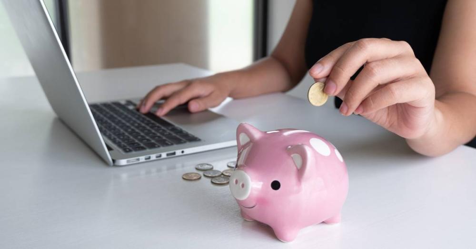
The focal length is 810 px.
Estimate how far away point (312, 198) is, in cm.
78.3
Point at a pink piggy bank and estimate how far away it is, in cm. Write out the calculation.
Position in the image: (288, 179)
Endpoints: (238, 154), (342, 206)
Size in the image = √((342 - 238)² + (206 - 154)²) = 116 px
True size ≈ 11.2 cm
Depth = focal length · true size / size in the image = 810 · 11.2 / 116 = 78.2 cm
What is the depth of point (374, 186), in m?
0.919
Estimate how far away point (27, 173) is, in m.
0.973
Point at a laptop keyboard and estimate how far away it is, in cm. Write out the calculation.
Position in the image: (136, 128)
Endpoints: (93, 115), (199, 140)
Size in the image = √((199 - 93)² + (140 - 115)²) = 109 px
True size ≈ 15.0 cm
Depth = focal length · true size / size in the image = 810 · 15.0 / 109 = 111.5 cm
